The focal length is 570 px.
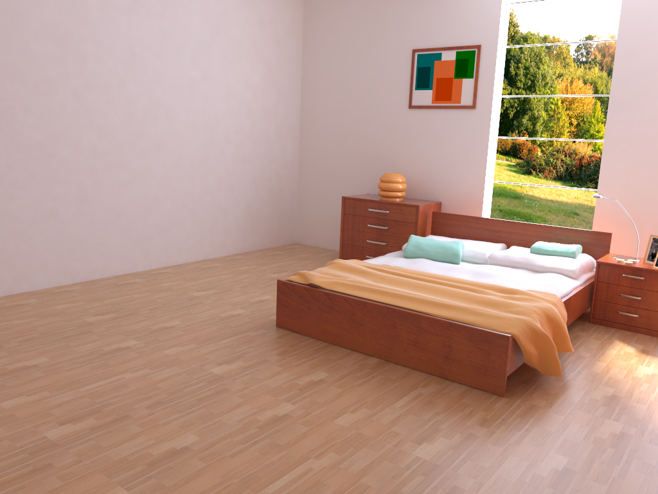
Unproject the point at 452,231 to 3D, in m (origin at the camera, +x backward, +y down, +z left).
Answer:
(-4.83, -0.13, -1.05)

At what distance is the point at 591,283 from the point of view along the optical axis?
3.79 metres

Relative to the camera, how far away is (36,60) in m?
3.81

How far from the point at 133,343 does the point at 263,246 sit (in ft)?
9.23

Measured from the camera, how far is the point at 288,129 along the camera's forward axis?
588 centimetres

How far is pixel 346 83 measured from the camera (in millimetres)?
5592

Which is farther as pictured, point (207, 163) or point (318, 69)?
point (318, 69)

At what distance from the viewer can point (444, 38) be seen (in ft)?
16.1

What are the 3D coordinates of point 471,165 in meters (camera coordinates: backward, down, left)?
(-4.92, -0.70, -1.23)

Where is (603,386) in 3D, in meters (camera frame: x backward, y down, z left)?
(-2.80, 0.69, -1.35)

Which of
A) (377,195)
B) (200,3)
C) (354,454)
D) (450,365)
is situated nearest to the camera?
(354,454)

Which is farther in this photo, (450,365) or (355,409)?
(450,365)

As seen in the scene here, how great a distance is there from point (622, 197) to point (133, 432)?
147 inches

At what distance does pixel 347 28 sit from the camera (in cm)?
551

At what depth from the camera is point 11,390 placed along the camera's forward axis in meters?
2.49

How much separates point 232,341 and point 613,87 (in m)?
3.28

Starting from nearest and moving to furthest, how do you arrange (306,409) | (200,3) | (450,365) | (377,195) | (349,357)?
(306,409) < (450,365) < (349,357) < (200,3) < (377,195)

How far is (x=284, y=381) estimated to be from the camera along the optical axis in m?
2.71

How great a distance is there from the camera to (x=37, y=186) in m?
3.94

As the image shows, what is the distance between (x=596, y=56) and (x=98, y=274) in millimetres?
5429

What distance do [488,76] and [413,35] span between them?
0.82m

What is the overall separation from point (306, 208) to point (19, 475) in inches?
175

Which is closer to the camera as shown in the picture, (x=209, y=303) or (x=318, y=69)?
(x=209, y=303)
